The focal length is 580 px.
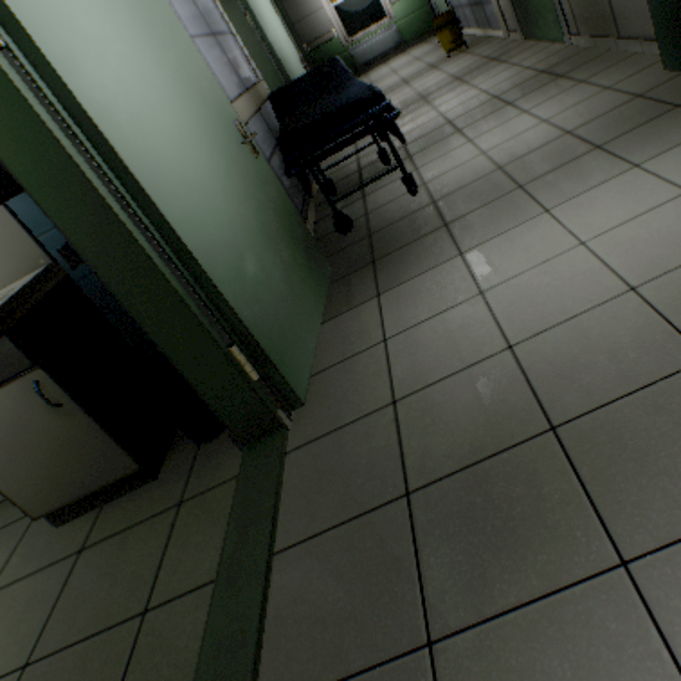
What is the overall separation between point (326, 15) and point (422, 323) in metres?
12.6

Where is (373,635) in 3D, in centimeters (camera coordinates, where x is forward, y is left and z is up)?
(150, -10, -76)

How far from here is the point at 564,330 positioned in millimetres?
2050

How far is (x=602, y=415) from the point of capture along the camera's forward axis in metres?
1.65

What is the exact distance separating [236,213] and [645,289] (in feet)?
5.90

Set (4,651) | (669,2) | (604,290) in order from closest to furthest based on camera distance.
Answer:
(604,290)
(4,651)
(669,2)

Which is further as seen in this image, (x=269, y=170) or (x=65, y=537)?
(x=269, y=170)

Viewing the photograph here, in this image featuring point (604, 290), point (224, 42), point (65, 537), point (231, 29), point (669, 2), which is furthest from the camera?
point (231, 29)

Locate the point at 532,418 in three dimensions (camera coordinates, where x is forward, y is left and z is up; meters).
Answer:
(1.79, -0.62, -0.25)

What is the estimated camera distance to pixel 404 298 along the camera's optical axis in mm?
2953

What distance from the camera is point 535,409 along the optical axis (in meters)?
1.81

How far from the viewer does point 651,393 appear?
1608mm

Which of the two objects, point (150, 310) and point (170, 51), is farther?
point (170, 51)

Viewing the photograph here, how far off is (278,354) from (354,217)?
7.59 ft

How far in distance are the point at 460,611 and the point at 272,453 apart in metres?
1.14

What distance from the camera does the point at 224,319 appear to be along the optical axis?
2.35 m

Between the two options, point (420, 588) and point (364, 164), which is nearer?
point (420, 588)

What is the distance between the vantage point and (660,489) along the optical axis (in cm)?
136

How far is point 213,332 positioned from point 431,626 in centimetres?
135

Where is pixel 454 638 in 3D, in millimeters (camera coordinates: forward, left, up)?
(1371, -281, -709)

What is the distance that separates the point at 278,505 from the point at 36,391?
43.5 inches

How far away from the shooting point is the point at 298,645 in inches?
63.4

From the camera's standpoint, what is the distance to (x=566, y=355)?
194 centimetres
